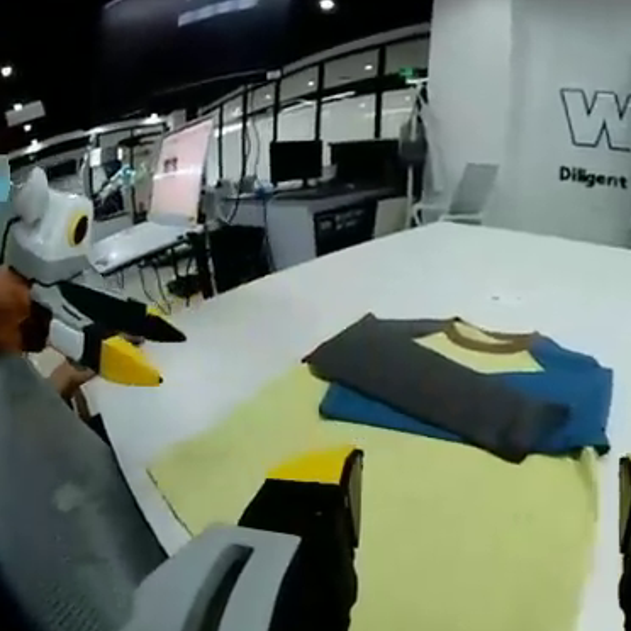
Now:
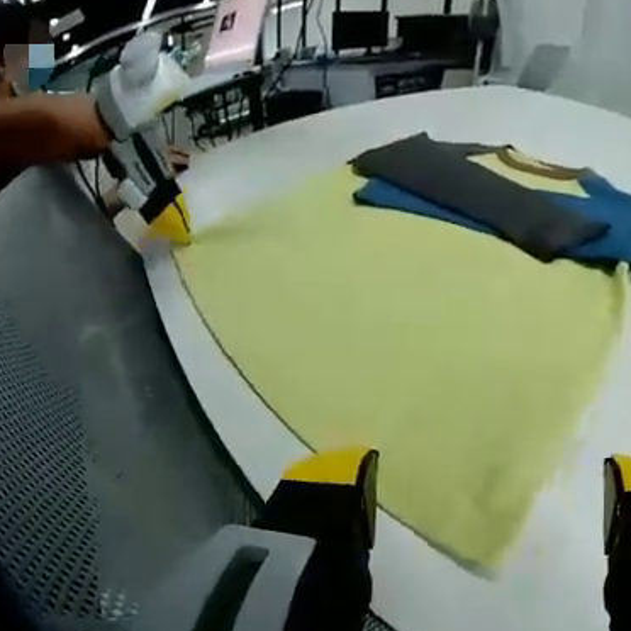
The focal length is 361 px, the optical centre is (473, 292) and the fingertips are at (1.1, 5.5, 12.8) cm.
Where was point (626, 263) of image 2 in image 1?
[591, 447]
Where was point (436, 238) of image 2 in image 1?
[408, 456]
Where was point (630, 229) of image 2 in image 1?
[587, 403]
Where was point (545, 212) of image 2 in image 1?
[506, 405]
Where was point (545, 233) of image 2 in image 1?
[511, 433]
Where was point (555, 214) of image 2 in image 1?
[516, 405]
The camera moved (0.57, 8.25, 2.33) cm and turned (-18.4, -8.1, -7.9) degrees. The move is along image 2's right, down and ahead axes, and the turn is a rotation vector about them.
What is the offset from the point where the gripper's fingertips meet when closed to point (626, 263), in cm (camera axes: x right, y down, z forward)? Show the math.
In image 1: (591, 447)
Lens distortion: too large to triangulate
Depth by eye ≈ 27.3 cm
Right of the camera ≈ 12.5 cm
Down from the camera ≈ -2.3 cm
Offset = (right, down, depth) - fingertips = (12.5, -2.3, 27.3) - (1.1, 5.5, 12.8) = (11.4, -7.8, 14.5) cm
Would closing now pinch that exact spot? no
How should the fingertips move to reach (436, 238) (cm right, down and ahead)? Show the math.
In image 1: (408, 456)
Lens distortion: too large to triangulate
Depth by eye ≈ 29.6 cm
Right of the camera = (x - centre x) * depth / focal length = (436 - 473) * 29.6 / 361 = -3.0 cm
Down from the camera = (y - centre y) * depth / focal length = (238 - 292) * 29.6 / 361 = -4.4 cm
Offset = (right, down, depth) - fingertips = (-3.0, -4.4, 29.6) - (1.1, 5.5, 12.8) = (-4.1, -9.9, 16.8) cm
Would closing now pinch that exact spot? no
